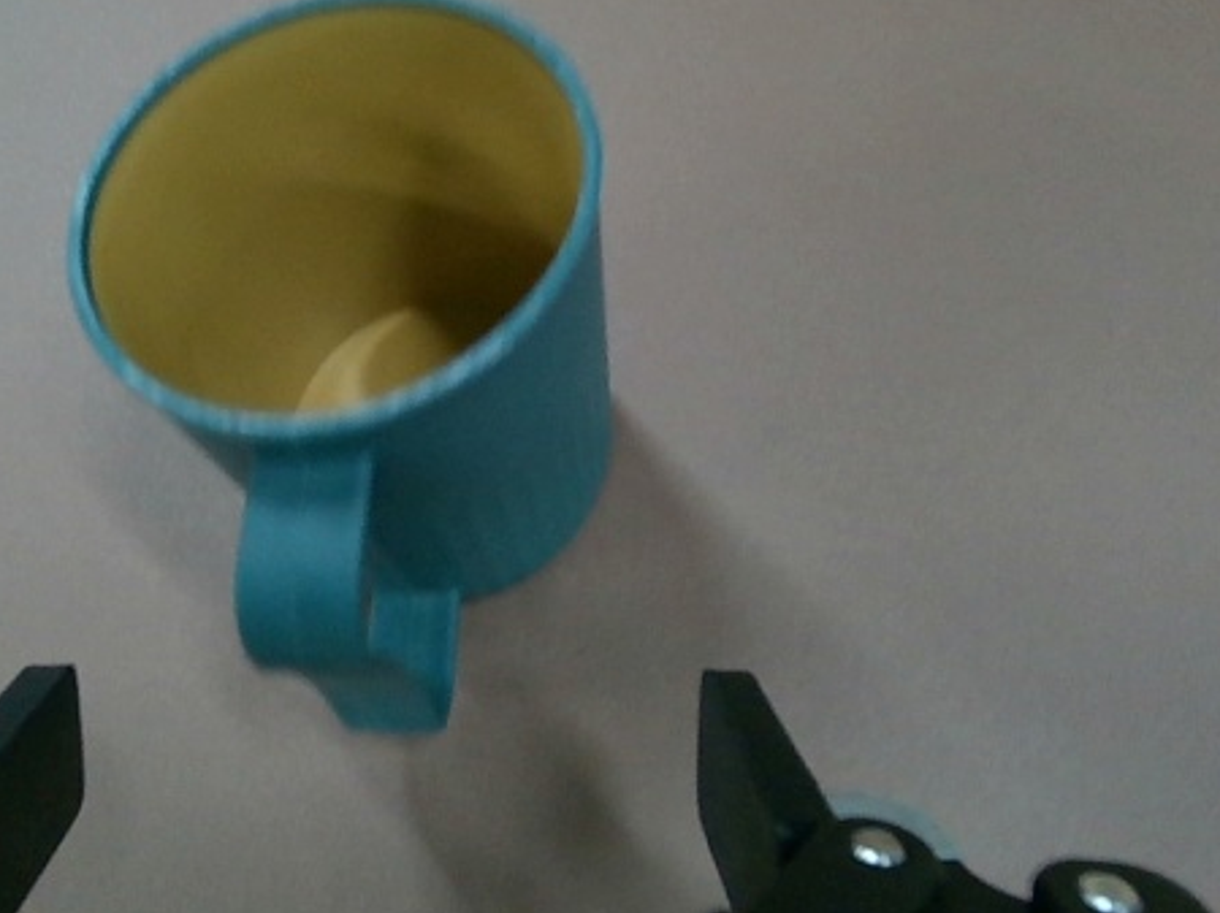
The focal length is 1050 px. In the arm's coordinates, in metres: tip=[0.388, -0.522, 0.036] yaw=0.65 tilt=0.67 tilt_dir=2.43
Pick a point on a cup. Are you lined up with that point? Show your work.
Cup: at (356, 293)
Where the gripper would land if lowered vertically: (445, 781)
Error right in the image ≈ -0.014 m
Error up in the image ≈ 0.100 m
Image right, in the arm's axes = (cos(yaw), sin(yaw)) = (cos(0.65), sin(0.65)) = (0.796, 0.605)
Image up, in the arm's axes = (-sin(yaw), cos(yaw)) = (-0.605, 0.796)
Move = error right * image right + error up * image up = -0.014 * (0.796, 0.605) + 0.100 * (-0.605, 0.796) = (-0.072, 0.071) m
Goal = tip + move = (0.388, -0.522) + (-0.072, 0.071) = (0.316, -0.451) m
Length of the move = sqrt((-0.072)^2 + 0.071^2) = 0.101 m
Lined up (within 0.02 m)? 0.101 >= 0.02, so no
